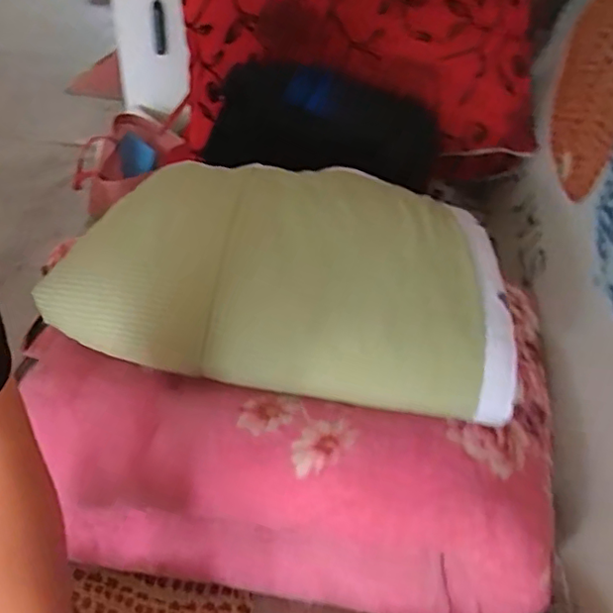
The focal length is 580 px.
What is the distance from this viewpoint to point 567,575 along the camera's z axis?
23.51 inches

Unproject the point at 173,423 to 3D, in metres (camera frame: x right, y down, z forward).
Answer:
(-0.119, 0.105, 0.526)

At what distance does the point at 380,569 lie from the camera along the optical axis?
526mm

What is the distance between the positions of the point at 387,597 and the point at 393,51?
798 millimetres

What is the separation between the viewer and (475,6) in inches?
35.53

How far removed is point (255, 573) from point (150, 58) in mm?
1559

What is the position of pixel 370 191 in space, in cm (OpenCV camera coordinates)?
(7.4, -13.2, 66.7)

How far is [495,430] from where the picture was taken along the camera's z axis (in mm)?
551

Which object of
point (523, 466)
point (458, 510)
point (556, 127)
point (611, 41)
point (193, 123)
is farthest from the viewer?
point (193, 123)

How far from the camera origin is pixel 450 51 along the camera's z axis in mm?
914

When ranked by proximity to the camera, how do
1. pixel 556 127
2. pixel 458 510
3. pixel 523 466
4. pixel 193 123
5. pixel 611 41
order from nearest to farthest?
pixel 458 510 < pixel 523 466 < pixel 611 41 < pixel 556 127 < pixel 193 123

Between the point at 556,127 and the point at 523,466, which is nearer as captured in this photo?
the point at 523,466

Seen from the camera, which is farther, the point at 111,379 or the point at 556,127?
the point at 556,127

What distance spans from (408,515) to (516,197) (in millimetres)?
675

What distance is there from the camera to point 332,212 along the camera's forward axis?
61.3 cm

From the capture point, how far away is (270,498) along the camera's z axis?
0.510 m

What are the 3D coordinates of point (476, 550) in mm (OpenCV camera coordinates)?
(141, 202, 491)

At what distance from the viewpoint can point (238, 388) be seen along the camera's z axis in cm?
56.1

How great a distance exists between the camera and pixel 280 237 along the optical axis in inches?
23.72

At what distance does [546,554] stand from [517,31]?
0.782 m

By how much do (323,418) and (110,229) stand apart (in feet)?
1.016

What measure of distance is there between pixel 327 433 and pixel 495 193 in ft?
2.305
